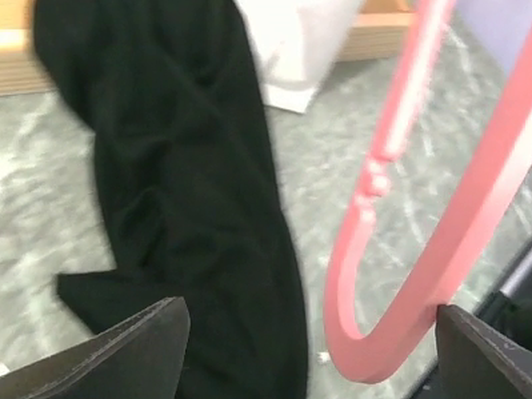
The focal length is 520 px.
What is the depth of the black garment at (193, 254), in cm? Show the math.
True size ≈ 16.1 cm
Opposite edges: (57, 283), (289, 234)
Size in pixels = √((289 − 57)² + (283 − 234)²) = 237 px
Depth = focal length × true size / size in pixels = 520 × 16.1 / 237 = 35.3 cm
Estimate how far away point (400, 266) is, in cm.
47.9
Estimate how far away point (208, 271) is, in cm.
36.2
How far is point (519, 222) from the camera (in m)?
0.567
